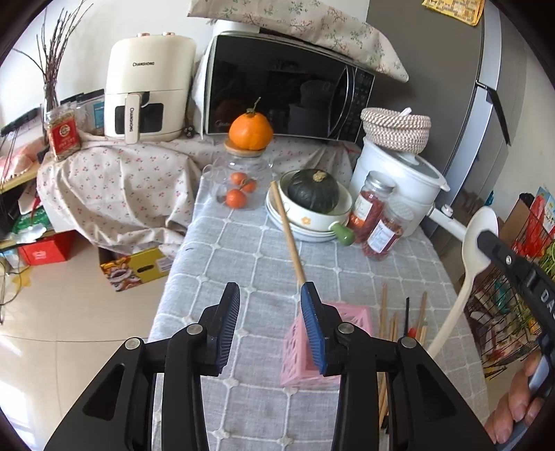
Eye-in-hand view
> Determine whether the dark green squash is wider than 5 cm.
yes
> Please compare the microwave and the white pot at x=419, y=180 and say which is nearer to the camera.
white pot
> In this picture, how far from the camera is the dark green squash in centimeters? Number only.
36.9
